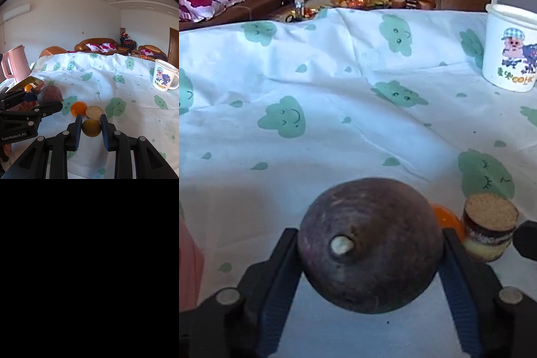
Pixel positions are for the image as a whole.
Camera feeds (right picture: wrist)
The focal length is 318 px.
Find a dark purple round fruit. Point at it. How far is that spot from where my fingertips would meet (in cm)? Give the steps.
Where the fingertips would meet: pixel (369, 238), depth ≈ 13.1 cm
Dark purple round fruit: pixel (369, 243), depth ≈ 8.8 cm
Forward = object depth - fingertip depth = 8.8 - 13.1 = -4.3 cm
Right of the fingertips ≈ 0.0 cm
Down from the fingertips ≈ -1.0 cm
Straight-line distance = √(forward² + right² + down²) = √((-4.3)² + 0.0² + (-1.0)²) = 4.4 cm
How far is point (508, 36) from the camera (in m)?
0.330
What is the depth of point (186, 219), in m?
0.182
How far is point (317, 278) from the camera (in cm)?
9.4
